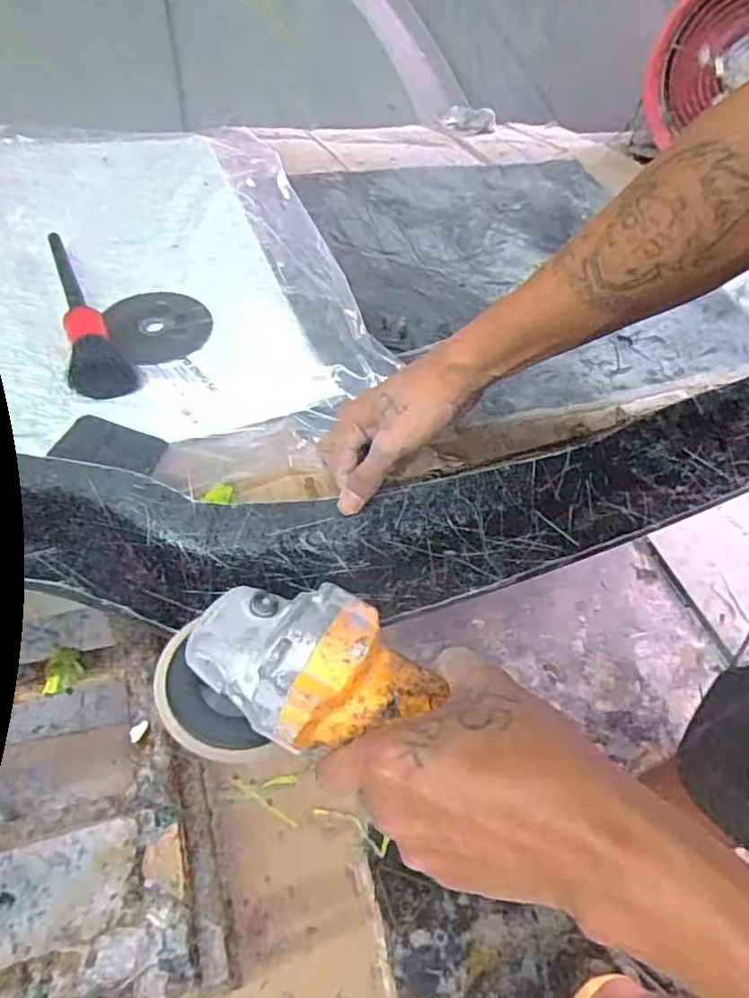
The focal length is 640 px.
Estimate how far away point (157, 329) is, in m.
0.576
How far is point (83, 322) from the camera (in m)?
0.544
